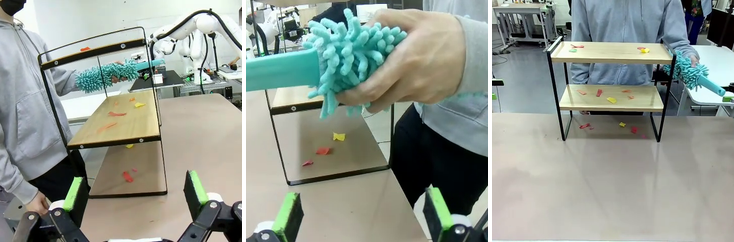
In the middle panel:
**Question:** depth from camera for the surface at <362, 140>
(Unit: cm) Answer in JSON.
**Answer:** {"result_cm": 56.4}

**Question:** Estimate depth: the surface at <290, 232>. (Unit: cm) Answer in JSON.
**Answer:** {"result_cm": 10.8}

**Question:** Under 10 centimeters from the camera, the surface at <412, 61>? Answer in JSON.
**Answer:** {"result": false}

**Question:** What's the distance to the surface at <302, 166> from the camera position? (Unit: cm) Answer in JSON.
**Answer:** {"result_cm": 47.3}

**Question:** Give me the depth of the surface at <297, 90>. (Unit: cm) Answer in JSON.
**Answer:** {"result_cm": 42.5}

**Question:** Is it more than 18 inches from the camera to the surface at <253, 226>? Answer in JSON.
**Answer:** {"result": false}

